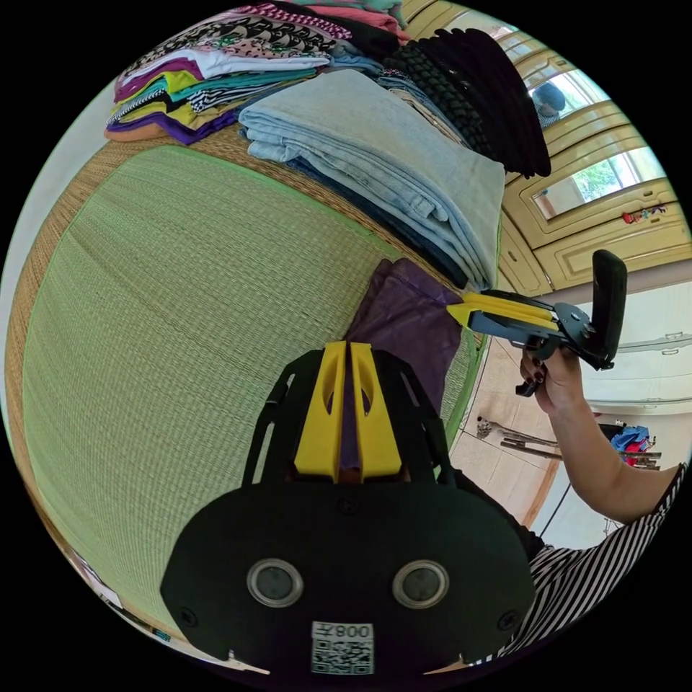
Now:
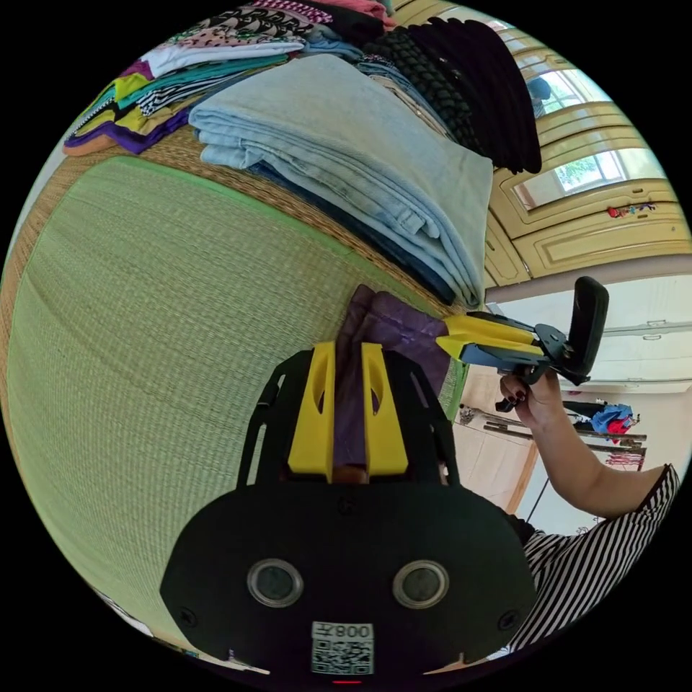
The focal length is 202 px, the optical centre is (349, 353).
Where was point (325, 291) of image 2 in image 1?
[347, 262]
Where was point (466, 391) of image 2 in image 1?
[485, 403]
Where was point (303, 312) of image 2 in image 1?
[327, 277]
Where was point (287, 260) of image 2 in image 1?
[316, 235]
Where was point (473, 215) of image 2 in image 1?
[485, 211]
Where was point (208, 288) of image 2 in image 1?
[248, 250]
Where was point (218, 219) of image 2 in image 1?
[260, 200]
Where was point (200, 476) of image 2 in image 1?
[209, 418]
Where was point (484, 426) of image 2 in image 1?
[501, 442]
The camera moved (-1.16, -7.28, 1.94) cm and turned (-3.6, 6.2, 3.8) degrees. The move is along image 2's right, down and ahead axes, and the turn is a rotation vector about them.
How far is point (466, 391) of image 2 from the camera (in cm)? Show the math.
Same point in image 1: (485, 403)
Lens distortion: too large to triangulate
Depth ≈ 150.3 cm
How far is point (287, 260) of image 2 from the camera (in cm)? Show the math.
Same point in image 1: (316, 235)
Lens distortion: too large to triangulate
Depth ≈ 24.1 cm
